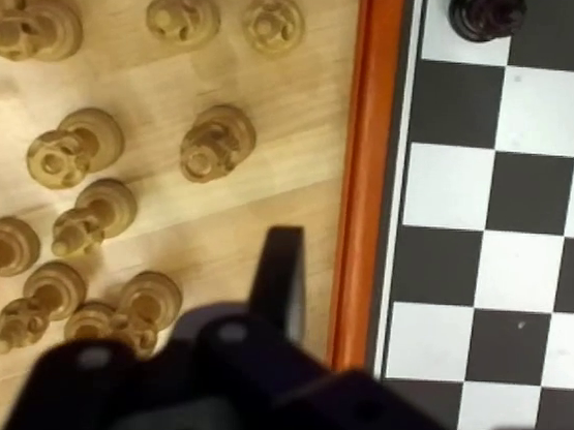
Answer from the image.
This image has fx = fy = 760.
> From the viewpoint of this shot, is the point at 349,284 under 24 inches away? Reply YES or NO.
YES
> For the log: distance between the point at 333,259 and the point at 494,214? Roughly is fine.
Approximately 3 inches
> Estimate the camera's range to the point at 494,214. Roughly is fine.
Approximately 14 inches
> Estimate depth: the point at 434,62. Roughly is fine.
Approximately 13 inches
